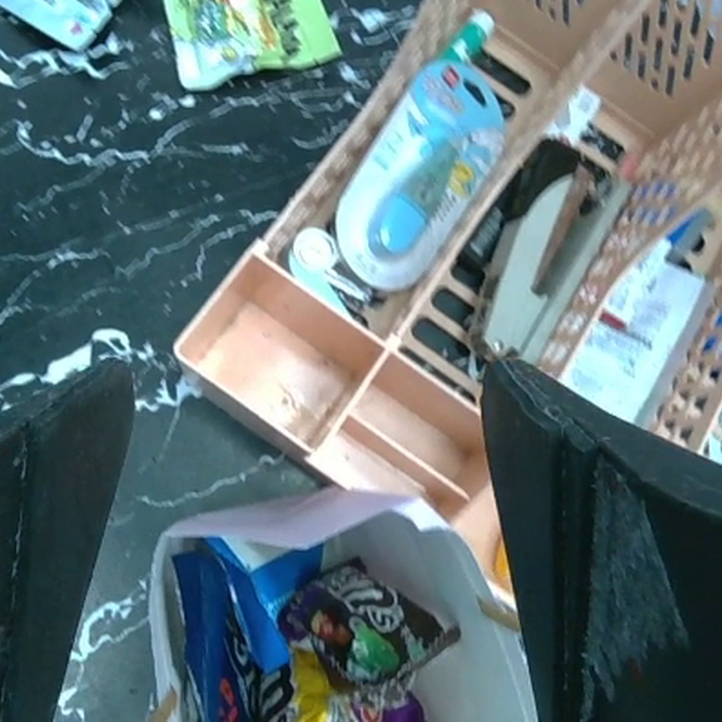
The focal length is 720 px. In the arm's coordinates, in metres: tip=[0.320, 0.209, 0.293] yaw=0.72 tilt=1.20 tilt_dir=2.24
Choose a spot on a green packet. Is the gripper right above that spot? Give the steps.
Green packet: at (267, 20)
Spot straight below the gripper: (252, 472)
Error right in the image: about -0.002 m
Error up in the image: about 0.283 m
Image right, in the arm's axes = (cos(yaw), sin(yaw)) = (cos(0.72), sin(0.72)) = (0.752, 0.659)
Image up, in the arm's axes = (-sin(yaw), cos(yaw)) = (-0.659, 0.752)
Move = error right * image right + error up * image up = -0.002 * (0.752, 0.659) + 0.283 * (-0.659, 0.752) = (-0.188, 0.211) m
Goal = tip + move = (0.320, 0.209) + (-0.188, 0.211) = (0.132, 0.420) m
Length of the move = sqrt((-0.188)^2 + 0.211^2) = 0.283 m
Lined up (within 0.02 m)? 0.283 >= 0.02, so no
